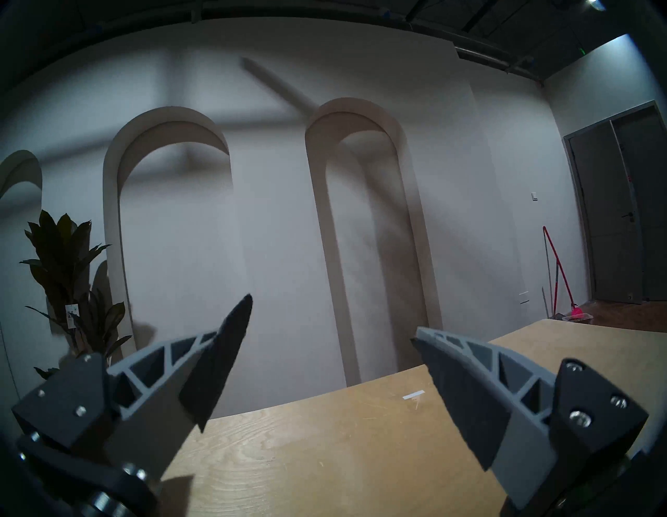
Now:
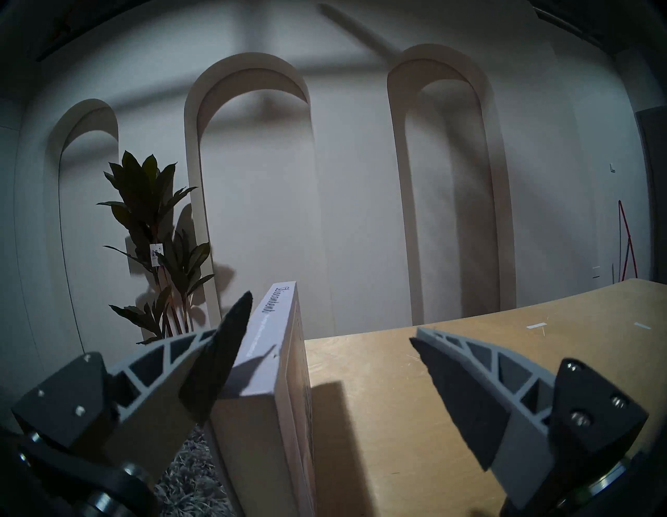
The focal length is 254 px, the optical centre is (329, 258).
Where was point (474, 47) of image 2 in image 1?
[389, 98]
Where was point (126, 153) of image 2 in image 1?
[43, 212]
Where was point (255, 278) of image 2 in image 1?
[177, 336]
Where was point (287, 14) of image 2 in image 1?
[209, 68]
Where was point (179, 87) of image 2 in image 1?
[100, 141]
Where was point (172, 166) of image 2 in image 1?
[87, 224]
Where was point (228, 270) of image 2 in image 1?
[149, 329]
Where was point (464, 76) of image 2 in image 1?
[381, 126]
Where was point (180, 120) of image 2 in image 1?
[99, 175]
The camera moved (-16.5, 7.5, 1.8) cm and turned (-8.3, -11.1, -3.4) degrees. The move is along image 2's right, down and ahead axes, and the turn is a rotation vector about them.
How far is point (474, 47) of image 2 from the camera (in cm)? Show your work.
Same point in image 1: (389, 98)
Lens distortion: too large to triangulate
Estimated depth ≈ 150.5 cm
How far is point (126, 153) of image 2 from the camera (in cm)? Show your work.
Same point in image 1: (43, 212)
Lens distortion: too large to triangulate
Estimated depth ≈ 110.7 cm
